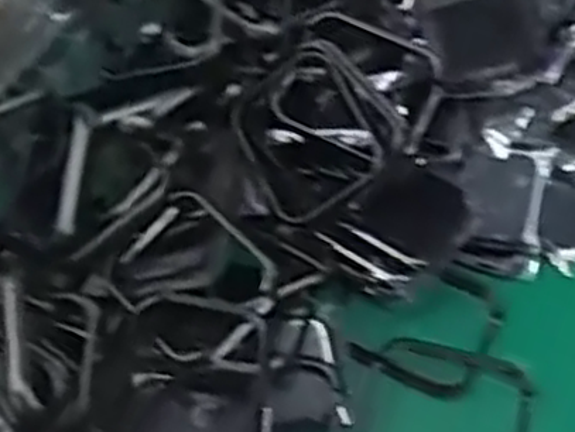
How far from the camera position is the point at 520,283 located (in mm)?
282

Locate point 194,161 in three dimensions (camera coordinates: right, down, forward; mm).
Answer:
(-28, -16, 284)

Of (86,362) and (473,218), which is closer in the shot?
(86,362)

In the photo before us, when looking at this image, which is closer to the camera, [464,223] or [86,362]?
[86,362]

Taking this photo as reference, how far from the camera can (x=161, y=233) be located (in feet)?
0.863

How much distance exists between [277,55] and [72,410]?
0.374ft

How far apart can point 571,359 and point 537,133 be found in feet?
0.216

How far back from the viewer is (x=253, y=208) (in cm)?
26.0

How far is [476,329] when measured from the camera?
0.895 ft

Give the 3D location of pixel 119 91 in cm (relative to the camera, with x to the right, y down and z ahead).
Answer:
(-5.1, -3.8, 28.8)

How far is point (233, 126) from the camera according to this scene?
0.900ft

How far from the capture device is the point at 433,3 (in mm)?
296

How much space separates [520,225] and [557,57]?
52mm

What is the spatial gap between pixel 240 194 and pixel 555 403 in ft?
0.340

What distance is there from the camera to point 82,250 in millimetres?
260

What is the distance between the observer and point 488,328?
27.4 cm

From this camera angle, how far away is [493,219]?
0.915 feet

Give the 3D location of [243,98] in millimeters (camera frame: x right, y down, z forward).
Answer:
(-13, -35, 280)

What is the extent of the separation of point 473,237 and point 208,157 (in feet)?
0.265
